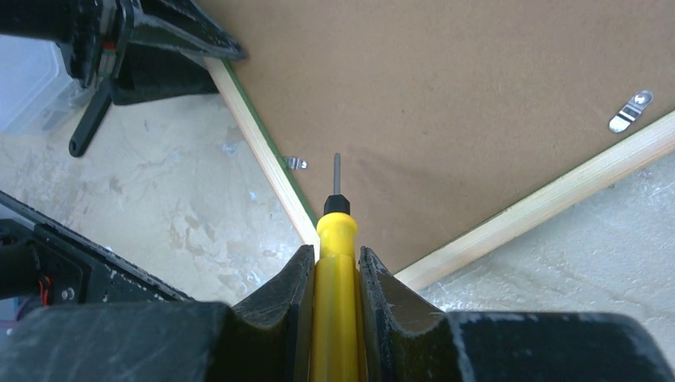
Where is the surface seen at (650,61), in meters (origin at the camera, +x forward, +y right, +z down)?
(0.165, 0.148, -0.065)

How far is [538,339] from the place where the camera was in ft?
0.10

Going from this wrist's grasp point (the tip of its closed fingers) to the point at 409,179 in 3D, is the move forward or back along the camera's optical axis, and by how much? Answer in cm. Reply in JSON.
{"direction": "forward", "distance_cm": 6.8}

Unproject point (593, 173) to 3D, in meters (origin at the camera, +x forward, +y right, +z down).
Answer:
(0.172, 0.126, -0.011)

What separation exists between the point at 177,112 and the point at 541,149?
299 mm

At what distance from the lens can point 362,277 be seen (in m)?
0.11

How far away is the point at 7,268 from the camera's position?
37.9 centimetres

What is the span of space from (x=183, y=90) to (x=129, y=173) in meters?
0.14

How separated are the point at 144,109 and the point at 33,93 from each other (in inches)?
4.71

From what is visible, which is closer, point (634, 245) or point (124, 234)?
point (634, 245)

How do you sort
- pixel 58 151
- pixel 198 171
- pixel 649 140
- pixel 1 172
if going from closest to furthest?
pixel 649 140
pixel 198 171
pixel 58 151
pixel 1 172

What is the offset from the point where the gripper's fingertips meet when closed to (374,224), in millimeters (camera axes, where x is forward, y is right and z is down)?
(79, 22, -7)

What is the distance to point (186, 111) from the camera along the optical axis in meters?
0.31

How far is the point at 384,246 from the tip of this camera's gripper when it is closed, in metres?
0.08

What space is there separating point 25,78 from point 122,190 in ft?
0.49

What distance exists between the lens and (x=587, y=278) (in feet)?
0.61

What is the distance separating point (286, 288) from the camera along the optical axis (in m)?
0.09

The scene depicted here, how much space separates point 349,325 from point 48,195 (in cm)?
47.5

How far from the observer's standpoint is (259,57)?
0.27 m

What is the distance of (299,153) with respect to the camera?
25.1cm

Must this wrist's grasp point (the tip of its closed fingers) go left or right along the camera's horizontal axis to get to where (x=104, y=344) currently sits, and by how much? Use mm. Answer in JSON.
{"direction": "left", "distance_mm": 20}

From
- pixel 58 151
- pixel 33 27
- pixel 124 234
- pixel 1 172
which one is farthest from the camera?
pixel 1 172

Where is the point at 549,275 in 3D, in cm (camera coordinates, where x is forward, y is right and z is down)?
(19.2, 11.5, 4.5)

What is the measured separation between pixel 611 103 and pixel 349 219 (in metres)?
0.14

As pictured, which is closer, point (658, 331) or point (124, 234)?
point (658, 331)

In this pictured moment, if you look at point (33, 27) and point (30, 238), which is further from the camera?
point (30, 238)

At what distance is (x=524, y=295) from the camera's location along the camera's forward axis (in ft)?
0.65
